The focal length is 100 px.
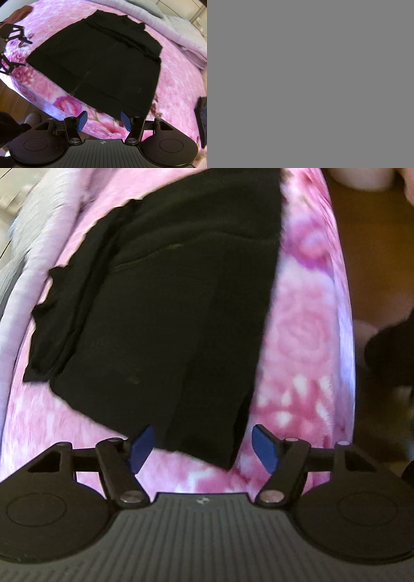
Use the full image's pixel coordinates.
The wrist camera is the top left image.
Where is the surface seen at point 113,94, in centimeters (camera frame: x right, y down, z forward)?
(3.7, 1.4, 29.5)

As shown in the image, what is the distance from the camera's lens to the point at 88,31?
0.391m

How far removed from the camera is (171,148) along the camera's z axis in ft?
0.133

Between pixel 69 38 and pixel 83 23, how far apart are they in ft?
0.515

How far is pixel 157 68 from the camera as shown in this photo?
1.254 ft

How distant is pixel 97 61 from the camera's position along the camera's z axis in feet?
1.084

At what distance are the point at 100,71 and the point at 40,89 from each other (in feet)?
0.682

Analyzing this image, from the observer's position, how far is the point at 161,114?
310 mm

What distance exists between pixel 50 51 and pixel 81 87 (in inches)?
7.56

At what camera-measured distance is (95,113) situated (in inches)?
10.56

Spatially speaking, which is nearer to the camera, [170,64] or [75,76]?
[75,76]

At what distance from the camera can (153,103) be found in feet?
1.045

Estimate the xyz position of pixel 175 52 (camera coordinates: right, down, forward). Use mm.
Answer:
(595, -298, 554)

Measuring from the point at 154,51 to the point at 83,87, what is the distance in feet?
1.364

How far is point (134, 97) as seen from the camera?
0.305m
